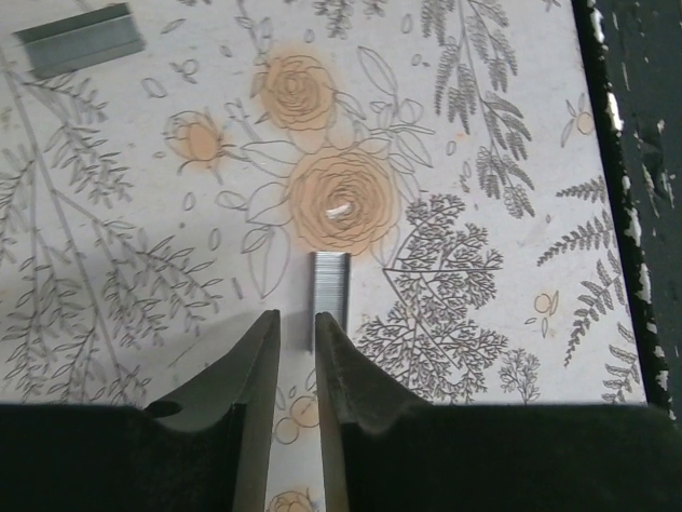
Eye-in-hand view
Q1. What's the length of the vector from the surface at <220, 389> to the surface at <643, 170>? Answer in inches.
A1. around 7.6 inches

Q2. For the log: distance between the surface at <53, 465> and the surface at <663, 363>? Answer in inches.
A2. around 9.3 inches

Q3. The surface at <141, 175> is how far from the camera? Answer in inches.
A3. around 6.0 inches

